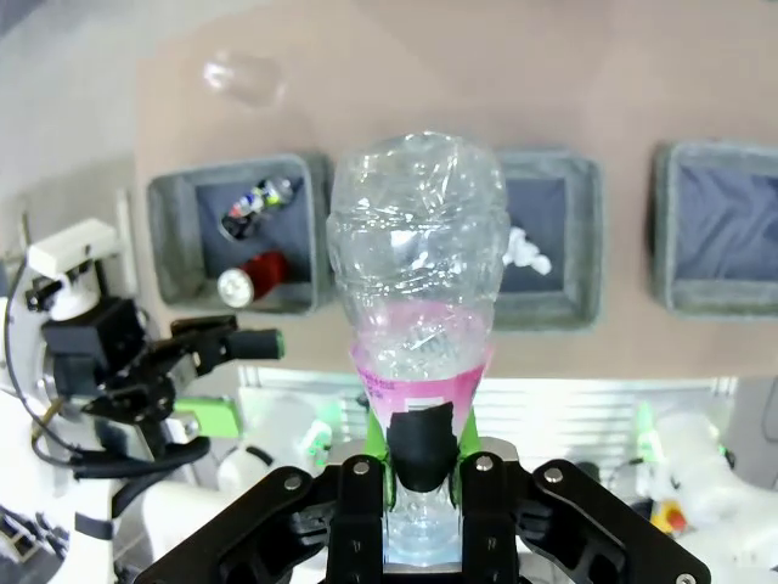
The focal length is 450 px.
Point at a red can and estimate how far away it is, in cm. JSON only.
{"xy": [247, 282], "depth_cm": 56.6}
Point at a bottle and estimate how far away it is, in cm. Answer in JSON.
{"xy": [417, 224], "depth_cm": 9.1}
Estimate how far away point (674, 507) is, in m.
0.712
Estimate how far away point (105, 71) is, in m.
1.578
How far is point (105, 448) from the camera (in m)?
0.249
